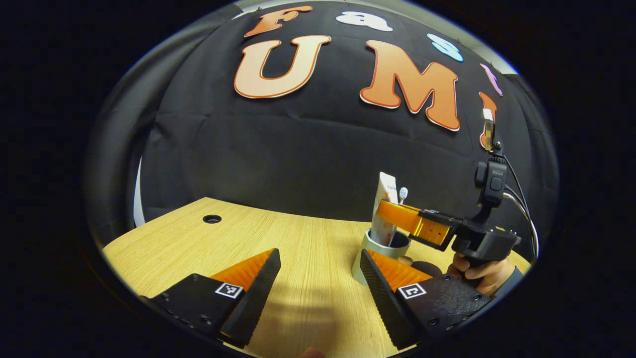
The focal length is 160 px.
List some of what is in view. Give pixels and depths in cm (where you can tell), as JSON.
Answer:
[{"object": "light wooden worktop", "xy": [298, 238], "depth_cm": 16.1}, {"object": "pale grey cylindrical cup", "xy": [358, 270]}]

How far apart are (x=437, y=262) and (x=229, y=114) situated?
33.3 centimetres

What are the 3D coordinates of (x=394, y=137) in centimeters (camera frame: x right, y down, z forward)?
(9.8, -6.3, 17.9)

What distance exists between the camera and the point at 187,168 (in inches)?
7.87

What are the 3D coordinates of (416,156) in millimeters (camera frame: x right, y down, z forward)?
(135, -39, 186)

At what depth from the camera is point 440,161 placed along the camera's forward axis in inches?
7.32

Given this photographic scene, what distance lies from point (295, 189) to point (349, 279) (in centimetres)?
14.0

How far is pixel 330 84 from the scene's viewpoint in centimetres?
16.0

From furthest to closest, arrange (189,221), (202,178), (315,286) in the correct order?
1. (202,178)
2. (189,221)
3. (315,286)

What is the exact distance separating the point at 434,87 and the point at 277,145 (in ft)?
0.817

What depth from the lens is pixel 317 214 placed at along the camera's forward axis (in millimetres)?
219

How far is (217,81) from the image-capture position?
157mm

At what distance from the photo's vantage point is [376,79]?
0.499 feet

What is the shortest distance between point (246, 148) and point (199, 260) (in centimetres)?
16.1

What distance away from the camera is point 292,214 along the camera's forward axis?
8.70 inches

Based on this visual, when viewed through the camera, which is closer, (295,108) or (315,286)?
(315,286)

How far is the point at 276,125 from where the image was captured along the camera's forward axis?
18.0cm

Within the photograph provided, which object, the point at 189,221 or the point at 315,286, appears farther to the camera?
the point at 189,221
